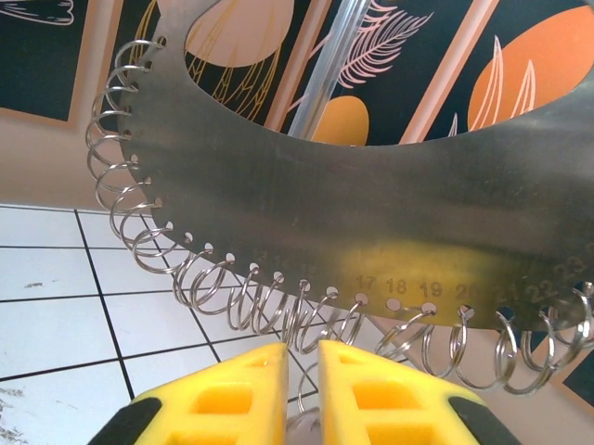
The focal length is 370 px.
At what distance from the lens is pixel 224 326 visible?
47.2 cm

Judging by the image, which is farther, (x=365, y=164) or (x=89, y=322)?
(x=89, y=322)

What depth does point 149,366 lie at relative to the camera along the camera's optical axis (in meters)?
0.374

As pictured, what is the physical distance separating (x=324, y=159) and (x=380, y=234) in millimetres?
27

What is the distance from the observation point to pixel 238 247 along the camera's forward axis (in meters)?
0.127

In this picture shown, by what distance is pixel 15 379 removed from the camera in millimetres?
309

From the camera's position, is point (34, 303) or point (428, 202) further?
point (34, 303)

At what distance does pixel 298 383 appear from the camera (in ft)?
1.425

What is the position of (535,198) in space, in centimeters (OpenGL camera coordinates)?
(5.8, 0.7, -8.8)

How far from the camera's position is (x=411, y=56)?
648mm

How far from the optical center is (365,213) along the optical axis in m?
0.106

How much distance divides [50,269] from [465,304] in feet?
1.576

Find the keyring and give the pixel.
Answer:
(371, 213)

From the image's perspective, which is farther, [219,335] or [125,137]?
[219,335]

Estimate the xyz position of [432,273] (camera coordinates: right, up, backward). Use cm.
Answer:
(3.7, -1.3, -10.1)

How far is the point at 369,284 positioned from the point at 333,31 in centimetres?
75.7

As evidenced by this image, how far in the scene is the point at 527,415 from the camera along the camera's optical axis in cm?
47.9

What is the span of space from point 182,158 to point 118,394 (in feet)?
0.979
